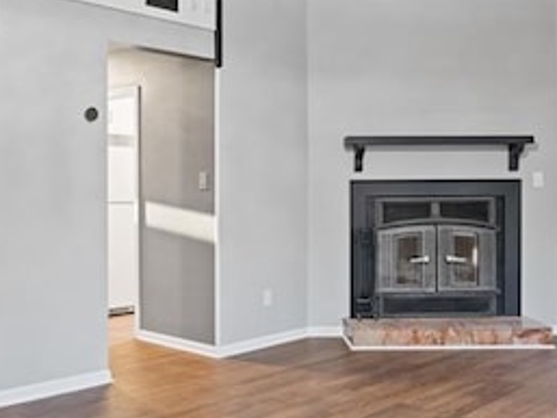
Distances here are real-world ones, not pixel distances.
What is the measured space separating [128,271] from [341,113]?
279 cm

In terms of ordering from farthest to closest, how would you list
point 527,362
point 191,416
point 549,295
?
1. point 549,295
2. point 527,362
3. point 191,416

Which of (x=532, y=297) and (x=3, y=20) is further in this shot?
(x=532, y=297)

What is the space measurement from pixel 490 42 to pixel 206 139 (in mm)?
2420

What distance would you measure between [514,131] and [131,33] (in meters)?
3.13

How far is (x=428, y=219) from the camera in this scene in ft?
19.6

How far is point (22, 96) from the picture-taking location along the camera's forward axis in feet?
13.1

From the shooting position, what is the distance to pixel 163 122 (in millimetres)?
5592

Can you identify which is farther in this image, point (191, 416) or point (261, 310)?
point (261, 310)

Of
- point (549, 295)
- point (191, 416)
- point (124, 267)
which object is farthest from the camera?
point (124, 267)

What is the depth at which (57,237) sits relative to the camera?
4163 mm

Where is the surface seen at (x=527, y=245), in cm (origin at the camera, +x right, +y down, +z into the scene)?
(195, 29, 596)

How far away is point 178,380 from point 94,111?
5.71 feet

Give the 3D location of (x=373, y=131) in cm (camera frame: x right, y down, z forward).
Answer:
(74, -62, 591)

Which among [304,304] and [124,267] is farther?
[124,267]

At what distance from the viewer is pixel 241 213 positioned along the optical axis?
535cm

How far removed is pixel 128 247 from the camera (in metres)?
7.27

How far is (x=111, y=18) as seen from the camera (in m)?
4.45

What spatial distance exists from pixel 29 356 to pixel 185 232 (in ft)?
5.56

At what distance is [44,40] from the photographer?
4.08m

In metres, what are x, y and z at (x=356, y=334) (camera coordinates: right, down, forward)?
(0.57, 0.94, 5.48)

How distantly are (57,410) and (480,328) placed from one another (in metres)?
3.18

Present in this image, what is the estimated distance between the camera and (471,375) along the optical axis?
15.4 ft
